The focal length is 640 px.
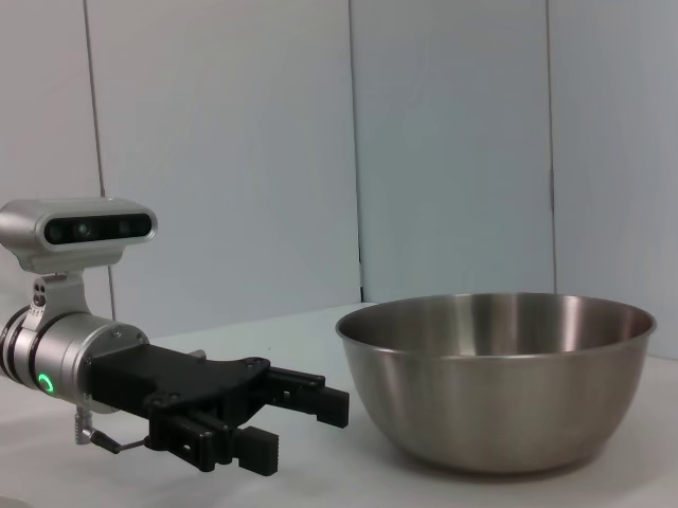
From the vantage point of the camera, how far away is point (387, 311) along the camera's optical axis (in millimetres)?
555

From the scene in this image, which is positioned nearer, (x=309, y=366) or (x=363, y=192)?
(x=309, y=366)

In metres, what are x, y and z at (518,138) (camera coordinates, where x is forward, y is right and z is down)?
(0.783, 0.209, -0.143)

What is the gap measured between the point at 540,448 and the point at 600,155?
1.335 feet

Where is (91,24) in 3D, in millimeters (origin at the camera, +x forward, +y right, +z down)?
(816, -321, -291)

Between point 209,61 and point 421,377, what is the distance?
659 millimetres

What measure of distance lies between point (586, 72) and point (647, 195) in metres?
0.150

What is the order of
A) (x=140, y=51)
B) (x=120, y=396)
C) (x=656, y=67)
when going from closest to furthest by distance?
(x=120, y=396) → (x=656, y=67) → (x=140, y=51)

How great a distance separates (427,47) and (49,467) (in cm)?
68.9

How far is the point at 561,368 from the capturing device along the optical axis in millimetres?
376

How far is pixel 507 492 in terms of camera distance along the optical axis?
0.414m

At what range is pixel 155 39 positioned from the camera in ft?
2.825

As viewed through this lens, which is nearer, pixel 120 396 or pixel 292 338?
pixel 120 396

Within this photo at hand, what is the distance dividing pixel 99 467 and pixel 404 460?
0.229m

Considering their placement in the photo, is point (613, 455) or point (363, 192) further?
point (363, 192)

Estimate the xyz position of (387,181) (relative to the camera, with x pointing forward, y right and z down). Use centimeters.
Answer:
(100.1, 6.4, -11.6)

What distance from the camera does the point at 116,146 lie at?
2.764 ft

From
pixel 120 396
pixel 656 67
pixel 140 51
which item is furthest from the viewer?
pixel 140 51

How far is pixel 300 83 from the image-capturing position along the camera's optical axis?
987 millimetres

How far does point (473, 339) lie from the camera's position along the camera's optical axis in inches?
22.36

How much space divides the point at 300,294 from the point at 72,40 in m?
0.473

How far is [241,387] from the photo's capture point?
375 millimetres

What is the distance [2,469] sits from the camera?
495mm
